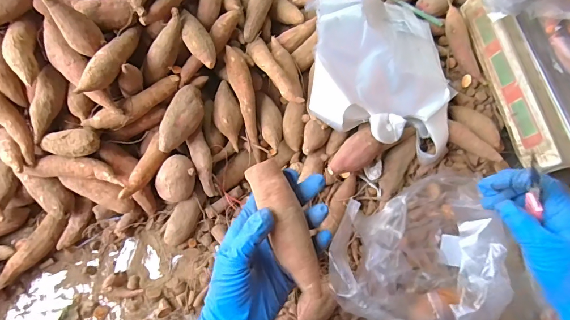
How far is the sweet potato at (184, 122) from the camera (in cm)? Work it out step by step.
Endpoints: (197, 88), (165, 152)
Real size ≈ 9.6 cm
Size in the image = √((197 − 165)² + (152 − 88)²) = 72 px
Focal length ≈ 350 px
Depth = focal length × real size / size in the image = 350 × 9.6 / 72 = 46.7 cm
